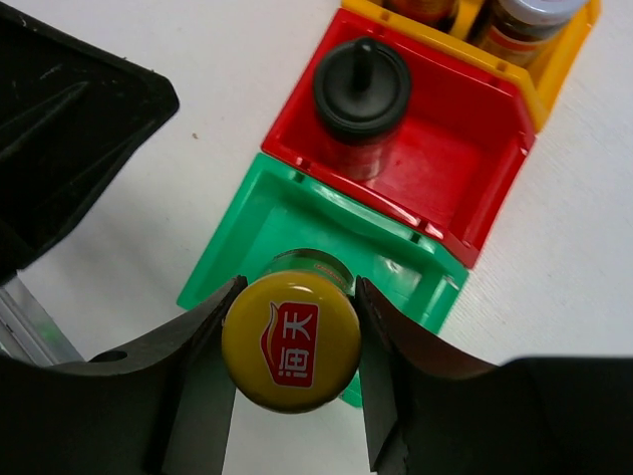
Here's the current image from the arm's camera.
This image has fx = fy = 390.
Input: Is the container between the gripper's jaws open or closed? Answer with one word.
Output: Closed
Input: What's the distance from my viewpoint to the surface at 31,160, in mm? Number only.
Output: 104
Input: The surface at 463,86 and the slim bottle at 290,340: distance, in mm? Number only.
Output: 255
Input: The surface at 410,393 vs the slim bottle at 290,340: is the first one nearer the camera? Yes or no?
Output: Yes.
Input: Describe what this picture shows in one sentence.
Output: A black gripper holds a jar with a yellow lid over a green bin, next to a red bin and a yellow bin that also hold containers, all on a pale surface.
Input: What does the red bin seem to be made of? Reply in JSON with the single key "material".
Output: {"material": "plastic"}
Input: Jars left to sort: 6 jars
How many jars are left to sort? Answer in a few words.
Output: 6 jars
